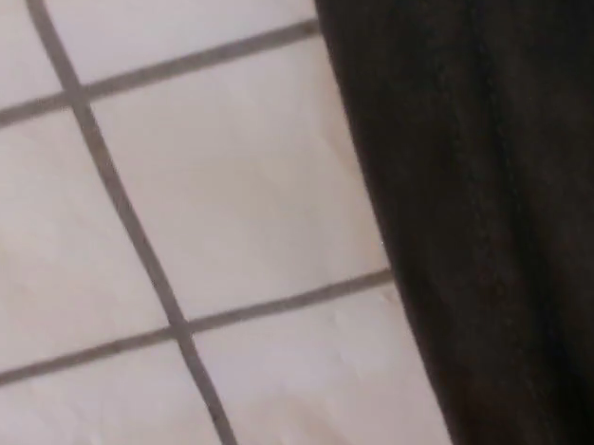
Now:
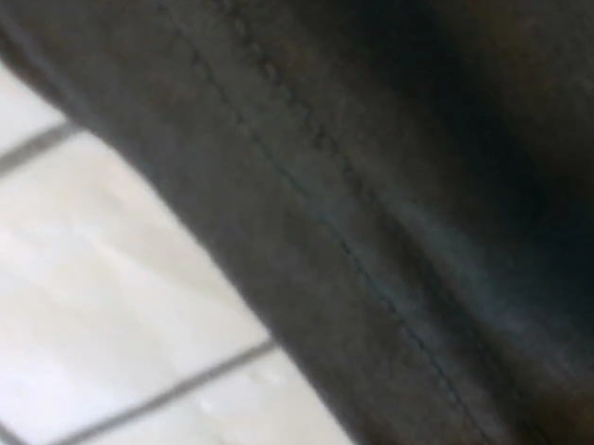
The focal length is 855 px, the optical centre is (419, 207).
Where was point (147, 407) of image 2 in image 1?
[292, 303]
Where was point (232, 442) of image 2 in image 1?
[346, 362]
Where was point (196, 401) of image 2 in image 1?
[333, 310]
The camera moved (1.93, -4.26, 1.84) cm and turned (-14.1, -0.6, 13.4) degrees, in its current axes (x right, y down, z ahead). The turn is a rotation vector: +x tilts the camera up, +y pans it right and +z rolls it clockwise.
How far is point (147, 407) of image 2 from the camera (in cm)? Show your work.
Match in image 1: (292, 303)
Lens distortion: small
With the camera's turn undone = (292, 303) rotated by (14.1, 0.6, -13.4) degrees = (302, 119)
Disparity in y = 119 - 407 = -288 px
Pixels from centre = 119 - 207 = -88 px
Depth = (focal length * move down - pixels from centre * move ahead) / disparity = (855 * (-4.26) - (-88) * 1.84) / (-288) = (-3642.3 - (-161.92)) / (-288) = -3480.38 / (-288) = 12.1 cm
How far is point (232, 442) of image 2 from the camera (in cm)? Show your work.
Match in image 1: (346, 362)
Lens distortion: small
With the camera's turn undone = (346, 362) rotated by (14.1, 0.6, -13.4) degrees = (369, 163)
Disparity in y = 163 - 442 = -279 px
Pixels from centre = 163 - 207 = -44 px
Depth = (focal length * move down - pixels from centre * move ahead) / disparity = (855 * (-4.26) - (-44) * 1.84) / (-279) = (-3642.3 - (-80.96)) / (-279) = -3561.34 / (-279) = 12.8 cm
